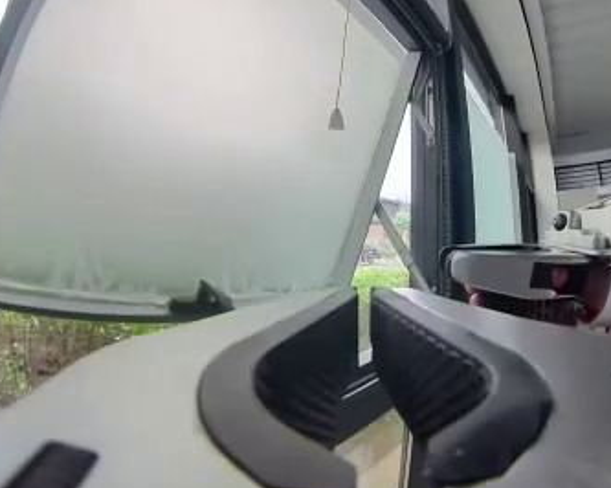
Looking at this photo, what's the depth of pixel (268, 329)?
81 mm
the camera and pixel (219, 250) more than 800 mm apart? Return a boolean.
False
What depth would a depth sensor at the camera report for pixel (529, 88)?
1610 mm
